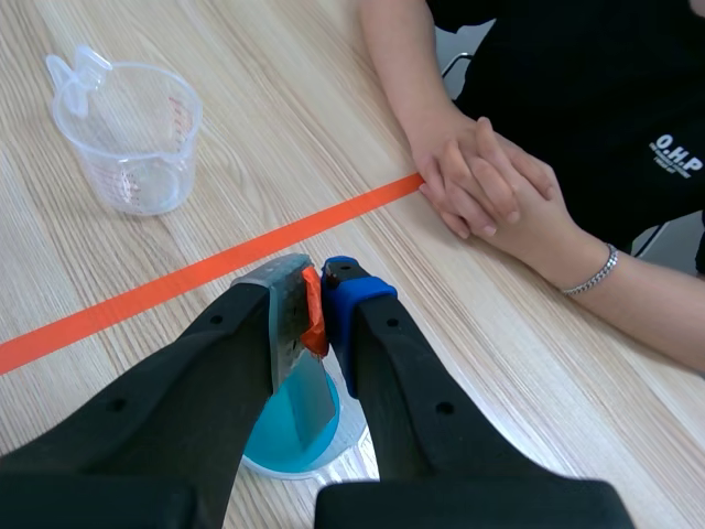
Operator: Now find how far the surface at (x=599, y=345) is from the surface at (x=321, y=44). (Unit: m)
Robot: 0.473 meters
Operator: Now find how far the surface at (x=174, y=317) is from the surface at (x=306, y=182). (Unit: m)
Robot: 0.180 meters
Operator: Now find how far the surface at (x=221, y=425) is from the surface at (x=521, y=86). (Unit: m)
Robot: 0.540 meters
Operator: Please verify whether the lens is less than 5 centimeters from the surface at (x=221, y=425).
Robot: Nope
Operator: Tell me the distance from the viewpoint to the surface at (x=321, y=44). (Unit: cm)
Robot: 53.7 centimeters
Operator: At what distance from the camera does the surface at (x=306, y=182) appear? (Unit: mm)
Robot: 424 millimeters
